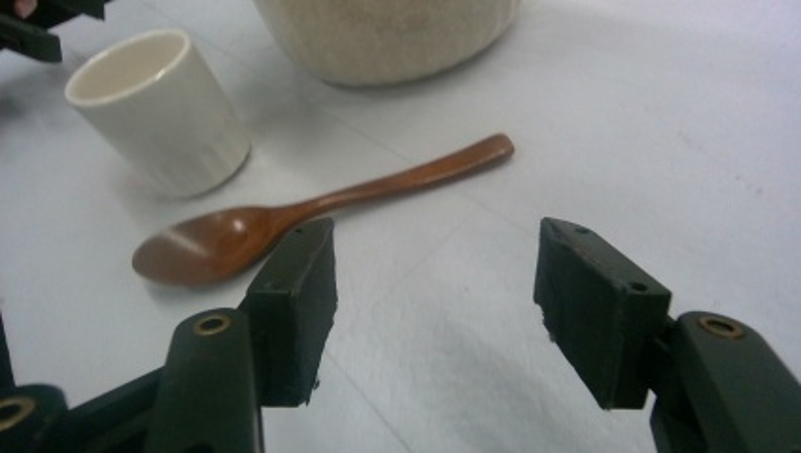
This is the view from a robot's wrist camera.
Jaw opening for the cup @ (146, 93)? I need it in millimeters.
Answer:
~57 mm.
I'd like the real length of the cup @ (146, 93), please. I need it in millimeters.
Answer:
~87 mm.
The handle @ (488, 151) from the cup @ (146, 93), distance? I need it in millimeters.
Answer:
~158 mm.
